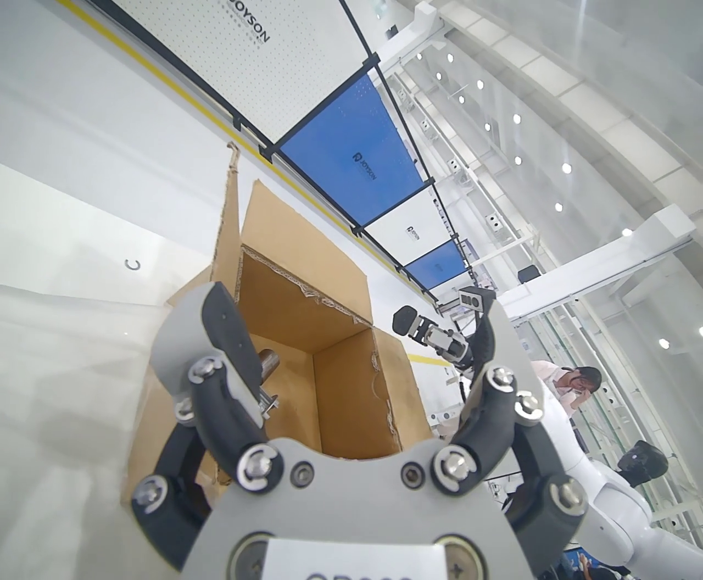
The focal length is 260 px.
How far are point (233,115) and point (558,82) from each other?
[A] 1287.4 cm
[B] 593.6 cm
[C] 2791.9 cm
B
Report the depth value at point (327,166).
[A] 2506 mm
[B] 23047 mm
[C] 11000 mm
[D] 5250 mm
A
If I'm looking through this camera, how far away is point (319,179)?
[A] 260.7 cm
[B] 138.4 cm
A
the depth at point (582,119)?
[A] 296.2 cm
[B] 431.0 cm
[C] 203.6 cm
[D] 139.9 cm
B
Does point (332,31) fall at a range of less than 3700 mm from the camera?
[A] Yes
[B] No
A
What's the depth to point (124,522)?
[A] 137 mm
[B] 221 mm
B
